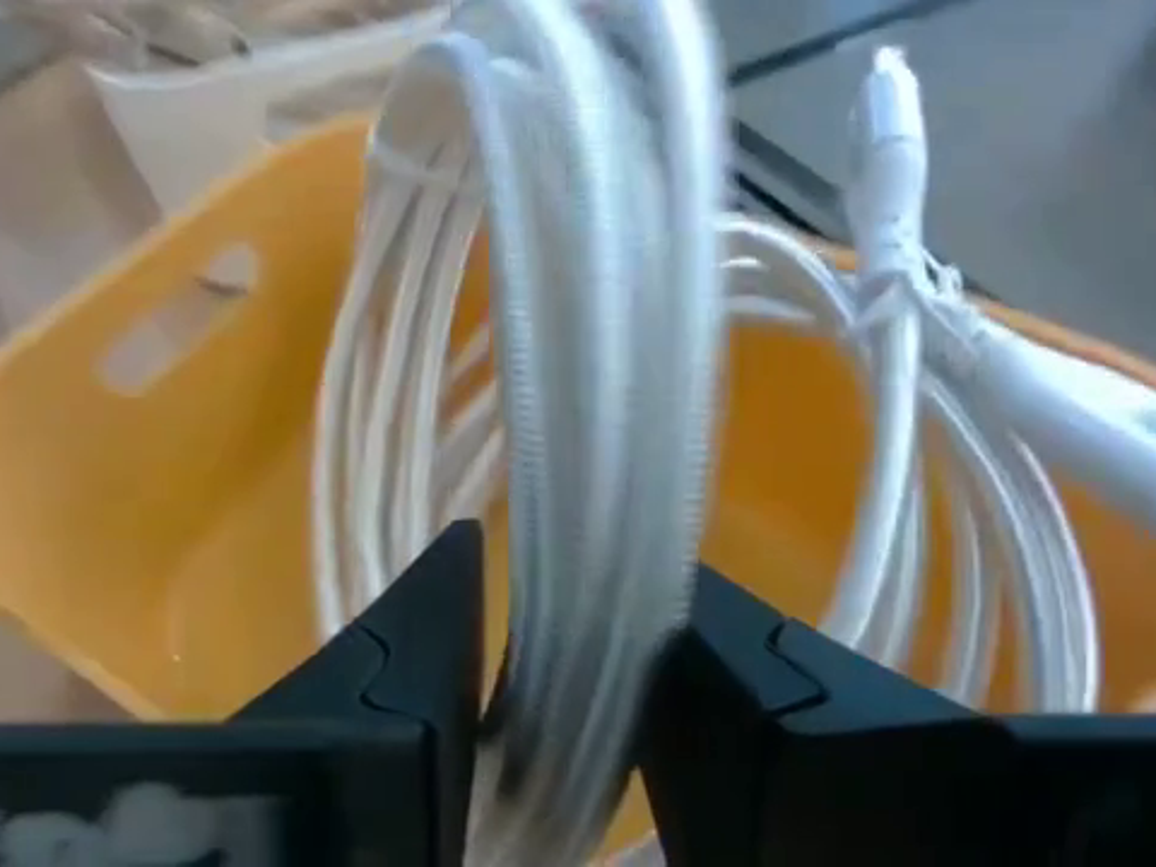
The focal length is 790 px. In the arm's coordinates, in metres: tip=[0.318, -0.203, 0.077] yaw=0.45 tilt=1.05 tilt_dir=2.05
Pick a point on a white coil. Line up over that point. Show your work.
White coil: at (600, 543)
Going straight down, the gripper lands at: (561, 565)
Error right in the image ≈ 0.002 m
Error up in the image ≈ -0.017 m (measured parallel to the ground, though from here the point appears above the landing spot)
Image right, in the arm's axes = (cos(yaw), sin(yaw)) = (cos(0.45), sin(0.45)) = (0.900, 0.435)
Image up, in the arm's axes = (-sin(yaw), cos(yaw)) = (-0.435, 0.900)
Move = error right × image right + error up × image up = 0.002 × (0.900, 0.435) + (-0.017) × (-0.435, 0.900) = (0.009, -0.014) m
New position = tip + move = (0.318, -0.203) + (0.009, -0.014) = (0.327, -0.217) m
Distance to move = √(0.009² + (-0.014)²) = 0.017 m
Already lined up (within 0.02 m)? 0.017 < 0.02, so yes
